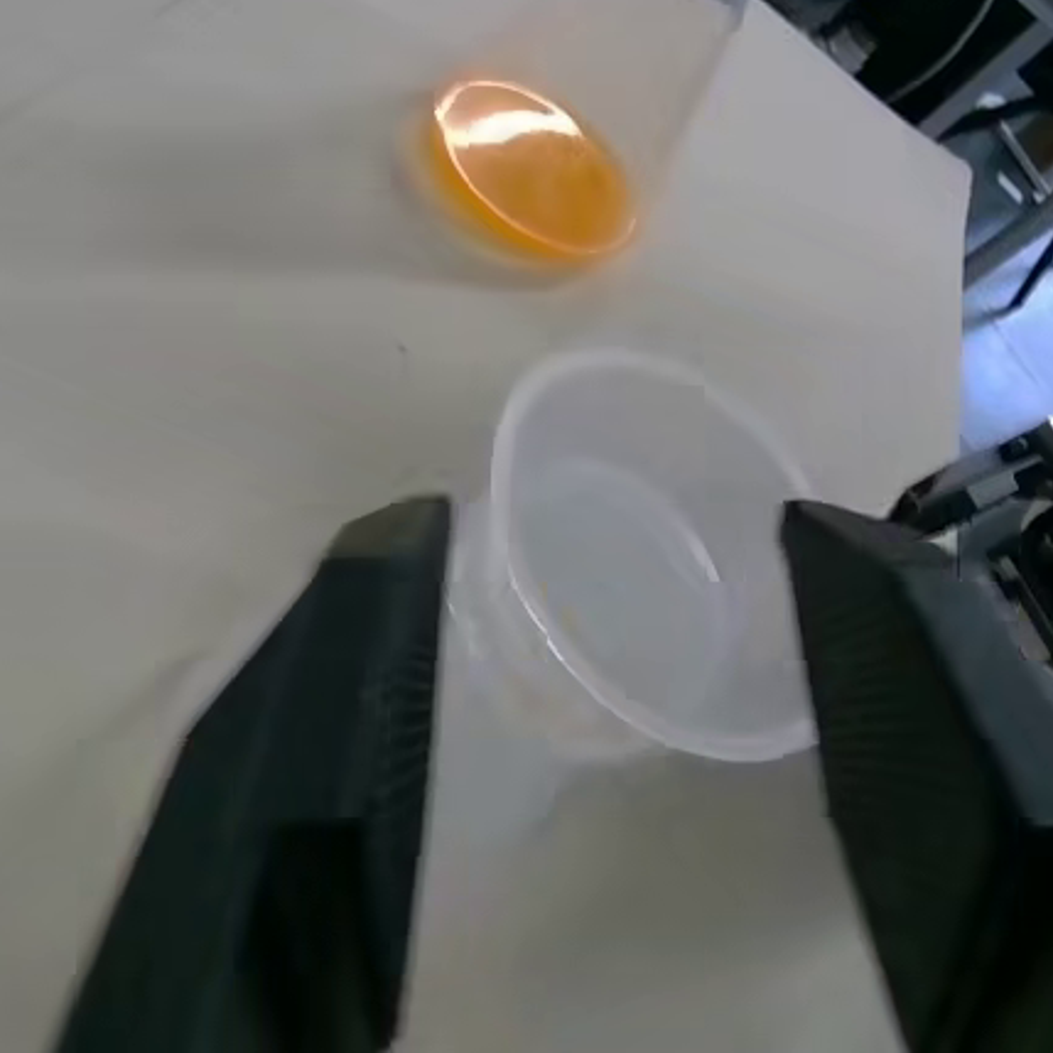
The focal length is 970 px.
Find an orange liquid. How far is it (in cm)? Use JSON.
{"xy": [528, 180], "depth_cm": 38.8}
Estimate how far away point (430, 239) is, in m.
0.353
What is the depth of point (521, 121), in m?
0.403
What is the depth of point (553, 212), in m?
0.385
